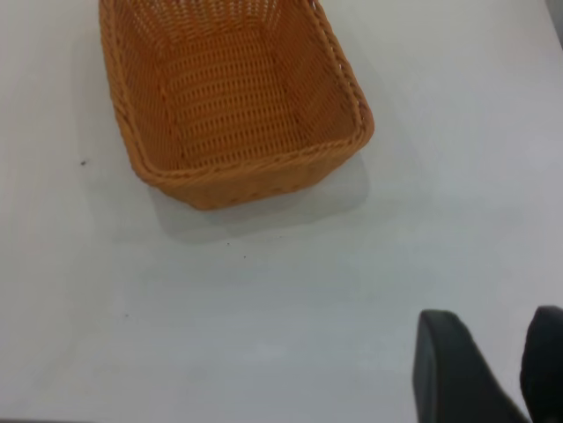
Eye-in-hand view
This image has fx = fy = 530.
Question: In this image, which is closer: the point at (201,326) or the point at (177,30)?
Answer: the point at (201,326)

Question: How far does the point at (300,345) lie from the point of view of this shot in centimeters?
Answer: around 42.9cm

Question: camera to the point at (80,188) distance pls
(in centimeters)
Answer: around 51.0cm

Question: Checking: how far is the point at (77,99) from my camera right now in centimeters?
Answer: around 56.7cm

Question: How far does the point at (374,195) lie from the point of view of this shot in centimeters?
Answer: around 50.3cm

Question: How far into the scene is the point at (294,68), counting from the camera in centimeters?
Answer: around 54.6cm

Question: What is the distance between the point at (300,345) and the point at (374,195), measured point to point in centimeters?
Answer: around 16.0cm

